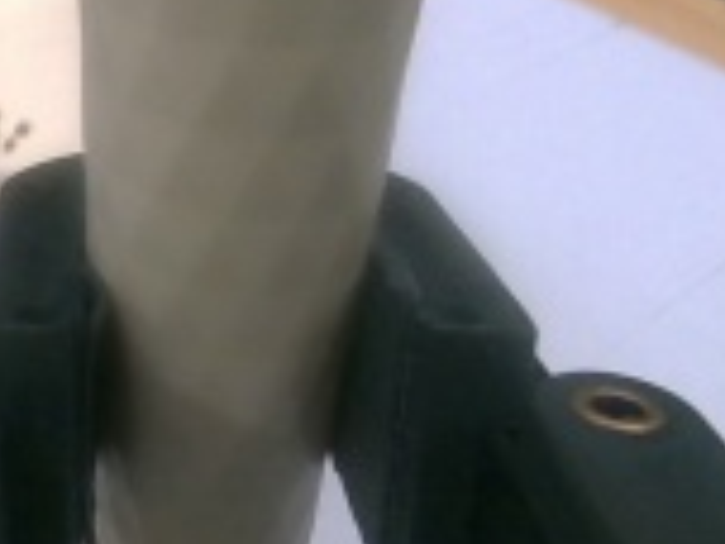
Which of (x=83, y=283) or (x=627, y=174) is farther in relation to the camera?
(x=627, y=174)

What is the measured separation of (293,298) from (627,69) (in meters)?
0.43

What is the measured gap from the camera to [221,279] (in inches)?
3.13

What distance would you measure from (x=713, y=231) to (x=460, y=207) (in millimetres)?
89

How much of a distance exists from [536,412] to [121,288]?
0.03 meters

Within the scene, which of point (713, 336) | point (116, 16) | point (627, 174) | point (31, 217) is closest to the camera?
point (116, 16)

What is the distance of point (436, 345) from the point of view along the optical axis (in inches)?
3.10

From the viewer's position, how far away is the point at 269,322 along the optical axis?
8.3 cm

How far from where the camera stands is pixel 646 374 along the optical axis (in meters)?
0.35

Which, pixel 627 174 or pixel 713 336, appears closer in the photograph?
pixel 713 336

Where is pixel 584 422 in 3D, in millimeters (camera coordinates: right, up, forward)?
(14, -10, 75)

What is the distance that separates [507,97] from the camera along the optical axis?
46.0cm

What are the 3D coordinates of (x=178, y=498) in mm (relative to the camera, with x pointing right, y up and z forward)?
(-17, -20, 93)

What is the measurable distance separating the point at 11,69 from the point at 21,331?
0.39 meters

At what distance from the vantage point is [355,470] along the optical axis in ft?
0.30

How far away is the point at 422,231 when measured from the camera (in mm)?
93

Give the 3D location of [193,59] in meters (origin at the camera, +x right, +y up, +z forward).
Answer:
(-0.011, 0.014, 0.069)

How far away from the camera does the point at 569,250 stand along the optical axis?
0.39 m

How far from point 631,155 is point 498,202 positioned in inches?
2.64

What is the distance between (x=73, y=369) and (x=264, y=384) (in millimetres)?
17

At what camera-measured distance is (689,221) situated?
1.357 ft

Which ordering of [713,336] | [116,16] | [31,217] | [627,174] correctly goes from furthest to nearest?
[627,174] > [713,336] > [31,217] > [116,16]
